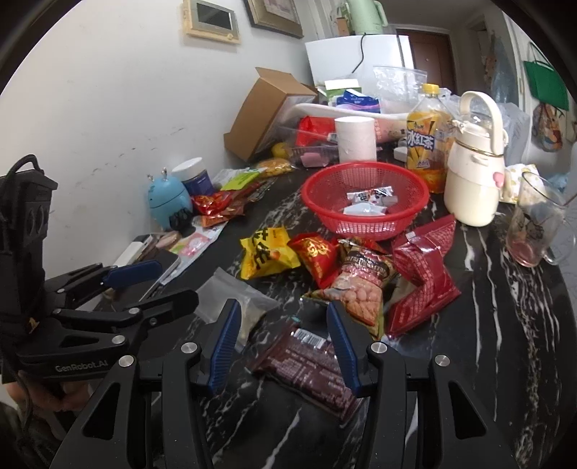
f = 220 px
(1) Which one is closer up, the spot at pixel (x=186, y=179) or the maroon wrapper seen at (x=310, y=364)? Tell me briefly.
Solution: The maroon wrapper seen at (x=310, y=364) is in front.
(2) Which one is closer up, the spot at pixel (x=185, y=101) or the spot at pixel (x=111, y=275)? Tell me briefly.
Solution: The spot at pixel (x=111, y=275) is in front.
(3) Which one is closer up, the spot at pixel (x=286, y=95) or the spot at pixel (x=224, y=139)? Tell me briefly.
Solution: The spot at pixel (x=286, y=95) is in front.
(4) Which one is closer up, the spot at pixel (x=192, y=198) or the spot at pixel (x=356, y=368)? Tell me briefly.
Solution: The spot at pixel (x=356, y=368) is in front.
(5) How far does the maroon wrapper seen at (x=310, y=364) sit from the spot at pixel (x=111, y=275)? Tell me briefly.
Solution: The distance is about 181 mm.
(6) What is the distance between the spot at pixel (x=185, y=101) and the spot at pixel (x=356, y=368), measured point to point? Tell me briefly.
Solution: Estimated: 600 mm.
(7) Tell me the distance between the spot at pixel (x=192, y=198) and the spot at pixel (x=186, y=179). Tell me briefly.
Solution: 46 mm or so.
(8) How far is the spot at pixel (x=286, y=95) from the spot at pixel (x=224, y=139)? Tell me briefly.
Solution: My estimate is 231 mm.
